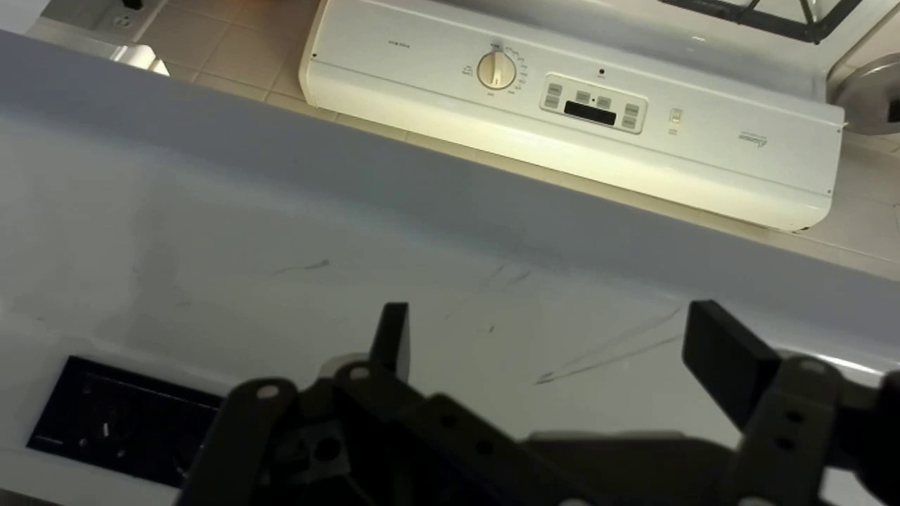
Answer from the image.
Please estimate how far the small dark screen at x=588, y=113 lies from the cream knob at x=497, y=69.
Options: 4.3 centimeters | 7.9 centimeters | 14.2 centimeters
14.2 centimeters
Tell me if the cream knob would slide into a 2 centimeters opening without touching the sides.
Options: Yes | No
No
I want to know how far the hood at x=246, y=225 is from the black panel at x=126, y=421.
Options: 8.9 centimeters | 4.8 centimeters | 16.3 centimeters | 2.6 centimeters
16.3 centimeters
